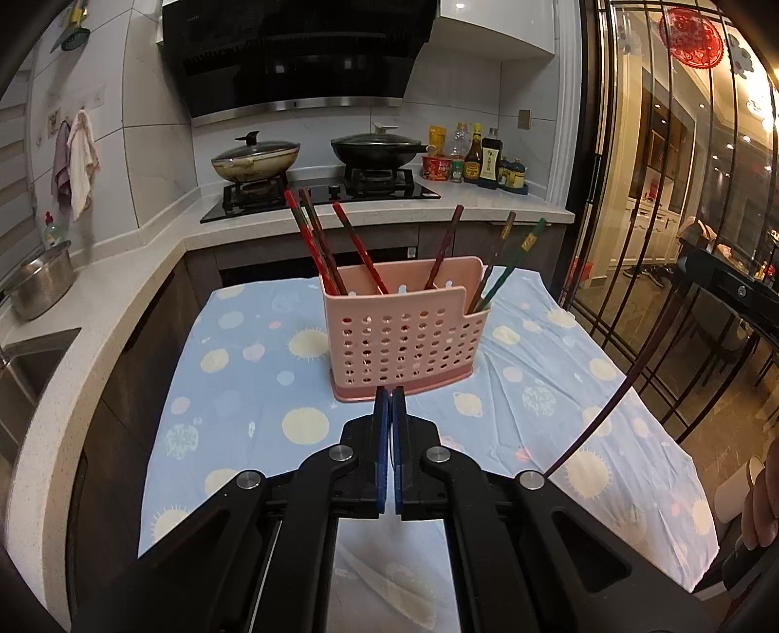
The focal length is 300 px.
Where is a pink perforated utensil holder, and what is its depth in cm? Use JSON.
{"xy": [412, 339], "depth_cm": 31.3}
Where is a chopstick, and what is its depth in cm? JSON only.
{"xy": [458, 212], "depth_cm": 32.4}
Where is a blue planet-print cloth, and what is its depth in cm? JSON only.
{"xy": [250, 399], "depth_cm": 33.5}
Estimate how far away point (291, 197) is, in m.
0.264
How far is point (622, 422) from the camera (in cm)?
30.8
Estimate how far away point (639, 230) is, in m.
0.781
